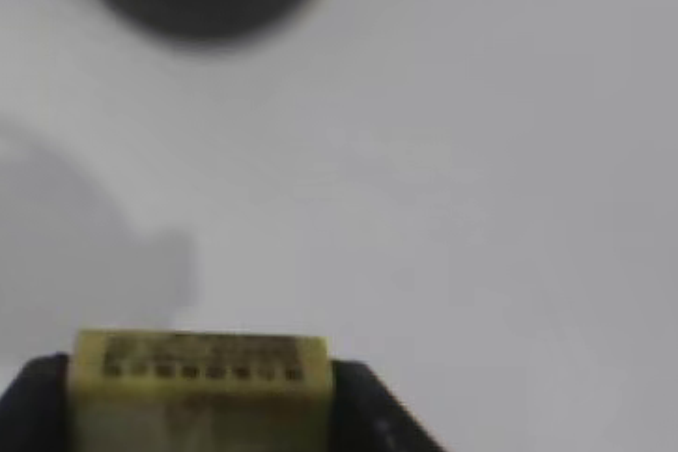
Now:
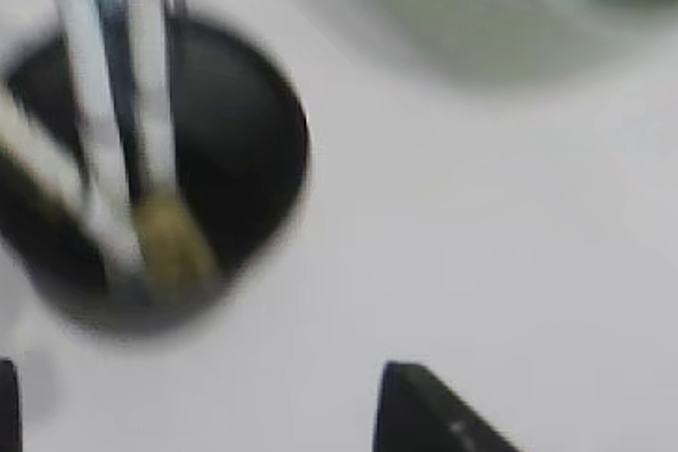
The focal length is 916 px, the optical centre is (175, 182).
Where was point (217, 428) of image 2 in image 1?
[327, 182]
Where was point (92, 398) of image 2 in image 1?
[186, 163]
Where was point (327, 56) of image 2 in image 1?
out of view
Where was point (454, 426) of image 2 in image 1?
on the gripper
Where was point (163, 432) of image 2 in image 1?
[267, 191]
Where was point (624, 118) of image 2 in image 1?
out of view
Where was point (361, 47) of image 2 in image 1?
out of view
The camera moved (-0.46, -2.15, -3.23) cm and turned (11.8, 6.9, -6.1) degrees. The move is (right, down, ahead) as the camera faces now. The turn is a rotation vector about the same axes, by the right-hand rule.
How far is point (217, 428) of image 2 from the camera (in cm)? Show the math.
In image 1: (327, 182)
Lens distortion: small
Corrected for the turn = (327, 182) rotated by (-11.8, -6.9, 6.1) degrees = (206, 383)
Shift in y = 383 - 428 = -45 px
Pixels from centre = 383 - 182 = 201 px
Depth = (focal length * move down - pixels from centre * move ahead) / shift = (916 * (-2.15) - 201 * (-3.23)) / (-45) = (-1969.4 - (-649.23)) / (-45) = -1320.17 / (-45) = 29.3 cm
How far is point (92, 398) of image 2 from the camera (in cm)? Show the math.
In image 1: (186, 163)
Lens distortion: small
Corrected for the turn = (186, 163) rotated by (-11.8, -6.9, 6.1) degrees = (66, 349)
Shift in y = 349 - 398 = -49 px
Pixels from centre = 349 - 182 = 167 px
Depth = (focal length * move down - pixels from centre * move ahead) / shift = (916 * (-2.15) - 167 * (-3.23)) / (-49) = (-1969.4 - (-539.41)) / (-49) = -1429.99 / (-49) = 29.2 cm
